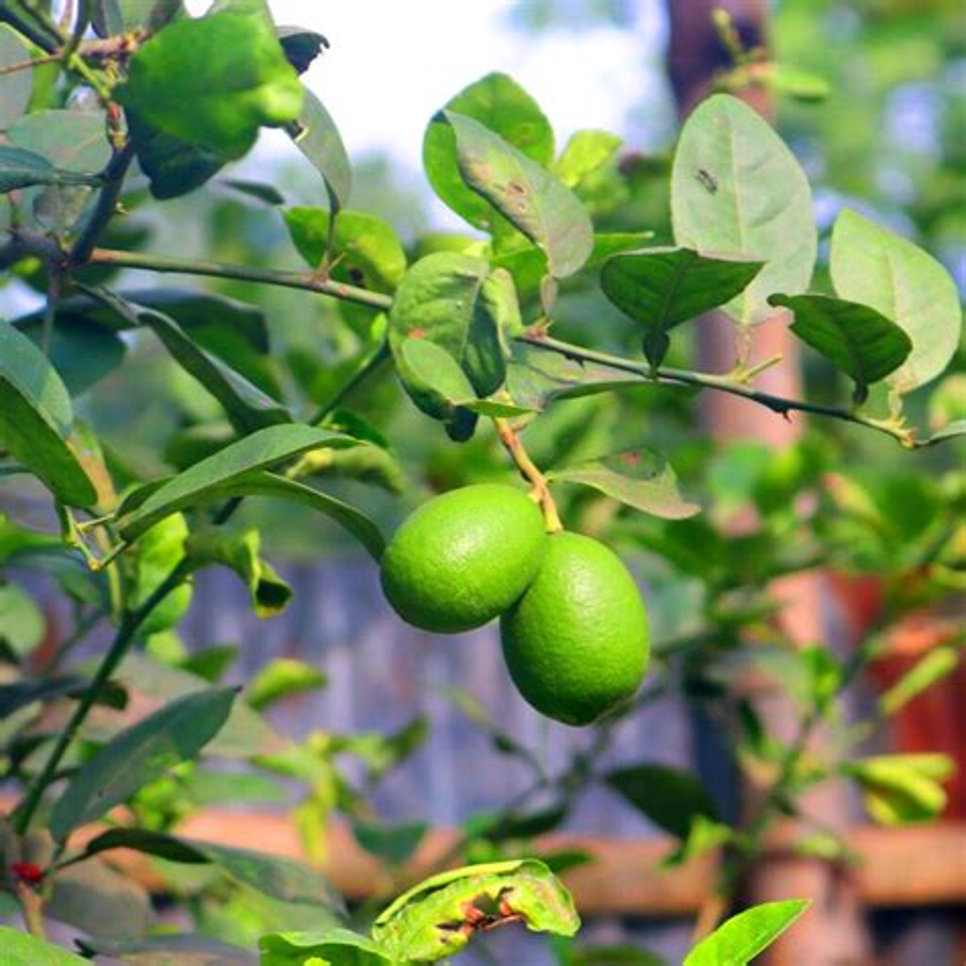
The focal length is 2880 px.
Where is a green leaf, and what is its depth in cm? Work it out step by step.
Position in the image: (223, 473)
Edges: (119, 520), (337, 433)
Size in the image = sqrt((337 - 119)^2 + (520 - 433)^2) = 235 px
True size: about 6.1 cm
Distance = focal length * true size / size in the image = 2880 * 6.1 / 235 = 74.8 cm
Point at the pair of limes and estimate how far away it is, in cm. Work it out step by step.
Position in the image: (526, 596)
Edges: (408, 518), (642, 677)
Size in the image = sqrt((642 - 408)^2 + (677 - 518)^2) = 283 px
True size: about 7.5 cm
Distance = focal length * true size / size in the image = 2880 * 7.5 / 283 = 76.3 cm
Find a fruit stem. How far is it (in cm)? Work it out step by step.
Position in the image: (528, 473)
Edges: (498, 416), (559, 528)
Size in the image = sqrt((559 - 498)^2 + (528 - 416)^2) = 128 px
True size: about 3.6 cm
Distance = focal length * true size / size in the image = 2880 * 3.6 / 128 = 81.0 cm
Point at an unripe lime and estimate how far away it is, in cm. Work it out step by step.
Position in the image: (577, 632)
Edges: (571, 724), (585, 537)
Size in the image = sqrt((585 - 571)^2 + (724 - 537)^2) = 188 px
True size: about 5.0 cm
Distance = focal length * true size / size in the image = 2880 * 5.0 / 188 = 76.6 cm
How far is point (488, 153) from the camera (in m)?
0.802
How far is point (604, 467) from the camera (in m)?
0.825
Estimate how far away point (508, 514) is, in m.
0.766
